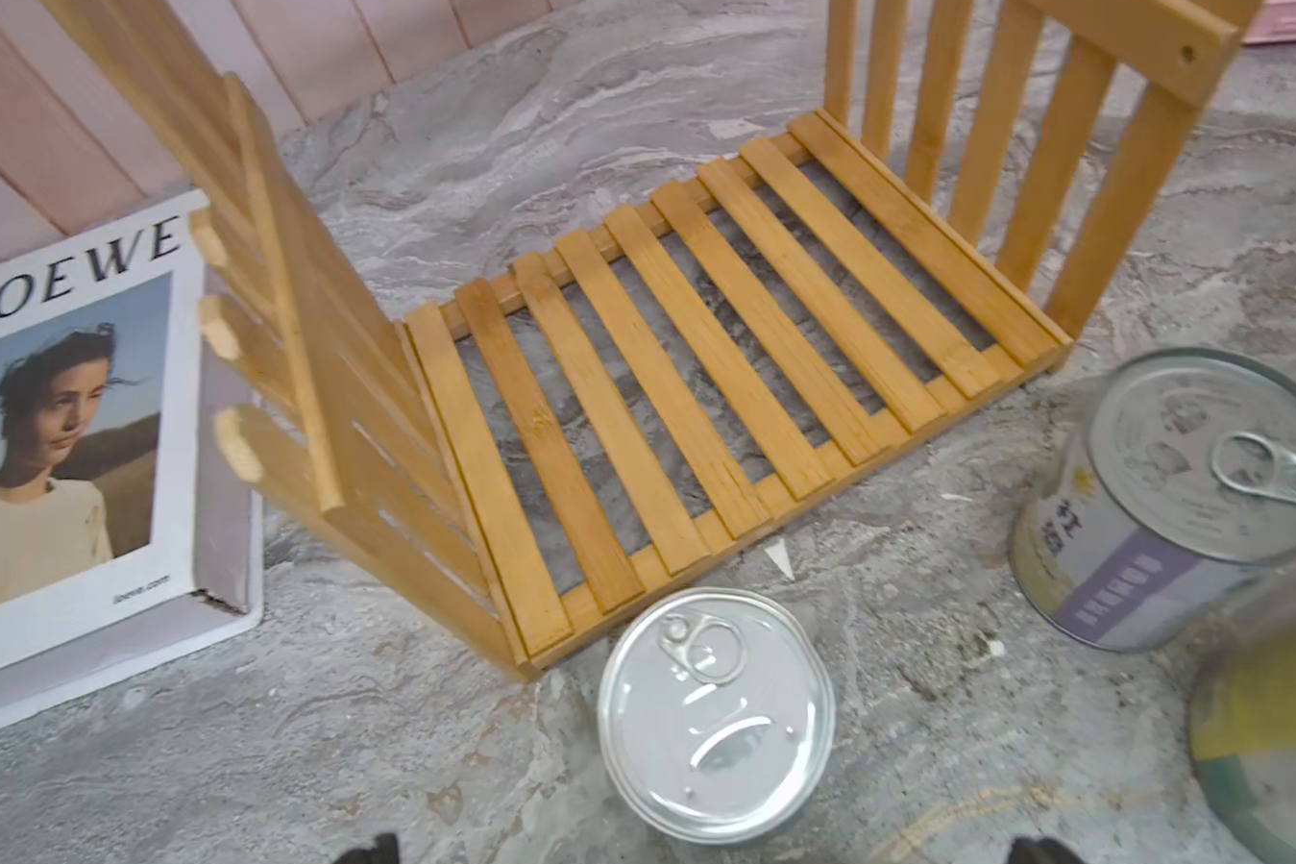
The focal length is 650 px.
(1) Tell me the width of the plain silver pull-tab can near column 714, row 714 in the real world. Give it in m.
Solution: 0.075 m
(2) Tell me how far it is between the plain silver pull-tab can near column 714, row 714 and the purple-labelled can near column 1180, row 498. Give it in m.
Solution: 0.157 m
